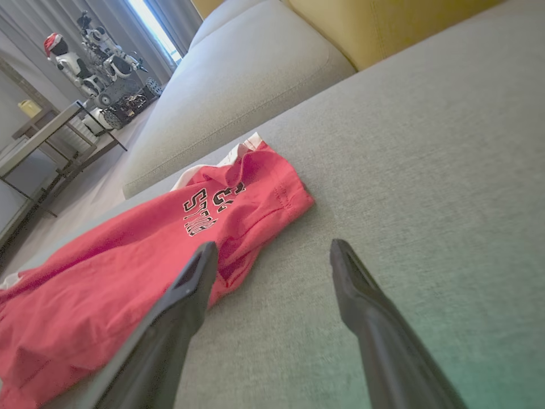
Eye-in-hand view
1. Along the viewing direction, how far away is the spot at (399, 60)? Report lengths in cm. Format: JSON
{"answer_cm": 30.2}
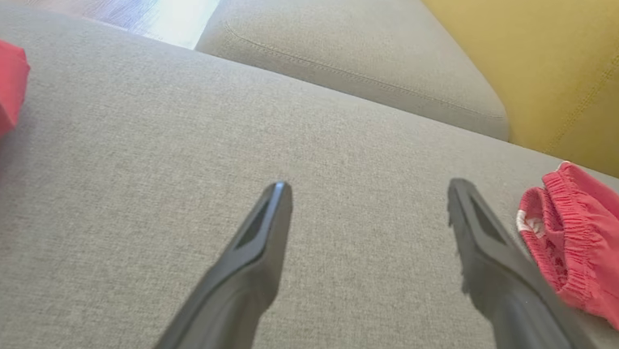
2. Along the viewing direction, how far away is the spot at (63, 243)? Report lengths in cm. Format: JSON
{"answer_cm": 21.1}
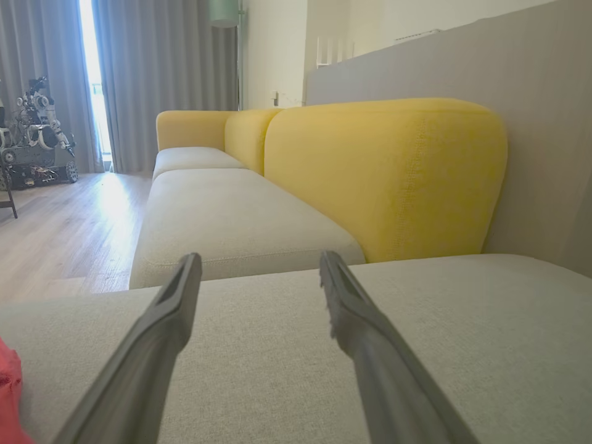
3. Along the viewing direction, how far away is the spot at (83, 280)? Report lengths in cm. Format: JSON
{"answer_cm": 109.4}
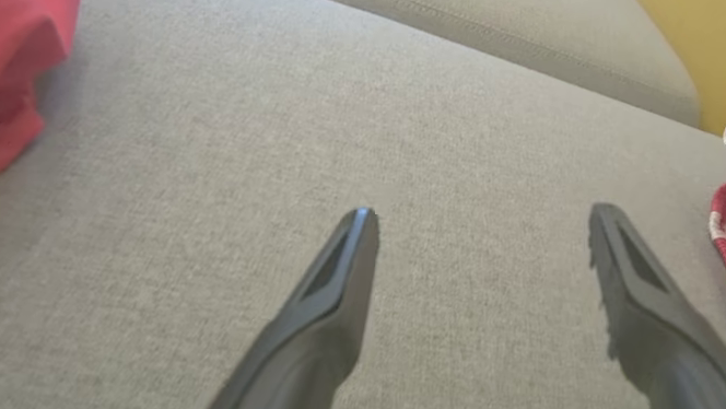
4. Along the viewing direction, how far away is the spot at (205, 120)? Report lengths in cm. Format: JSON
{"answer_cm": 26.9}
